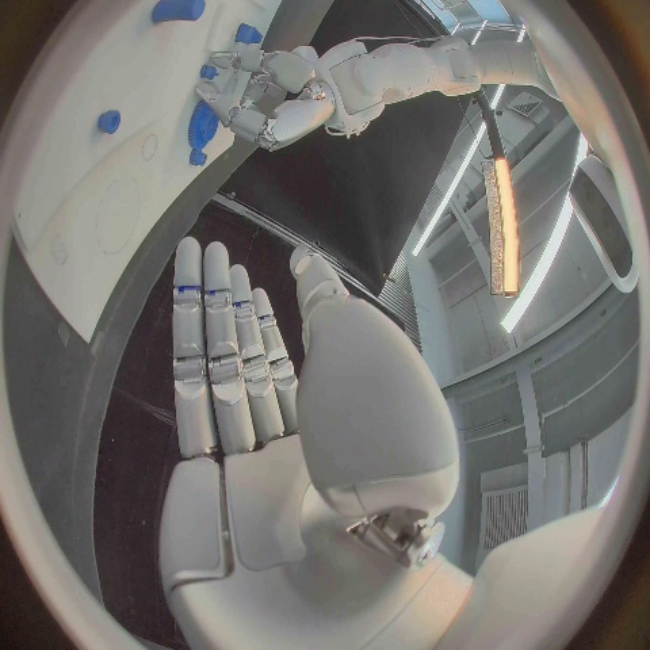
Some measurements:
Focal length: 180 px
Which is closer to the camera if you compare pixel [168, 428] and pixel [457, 217]?
pixel [168, 428]

Which is closer to the camera if you compare pixel [440, 241] and pixel [279, 306]?
pixel [279, 306]

Which is closer to the camera if you compare pixel [202, 224] and pixel [408, 287]?
pixel [202, 224]

What's the depth to pixel [289, 179]?
815 mm

what's the real distance pixel [168, 428] to pixel [408, 287]
2138 mm

